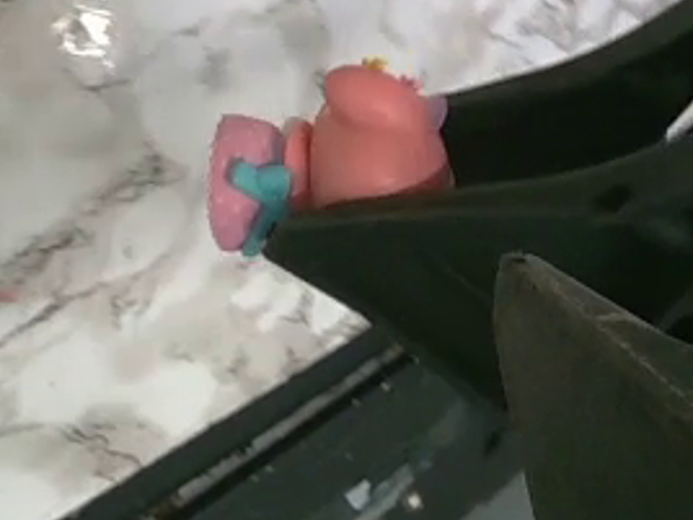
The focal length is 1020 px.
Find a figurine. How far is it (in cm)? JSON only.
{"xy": [373, 143], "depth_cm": 23.7}
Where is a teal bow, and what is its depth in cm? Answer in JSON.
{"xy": [262, 182], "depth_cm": 24.3}
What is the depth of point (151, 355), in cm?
36.7
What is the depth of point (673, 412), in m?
0.087
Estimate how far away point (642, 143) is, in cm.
26.1
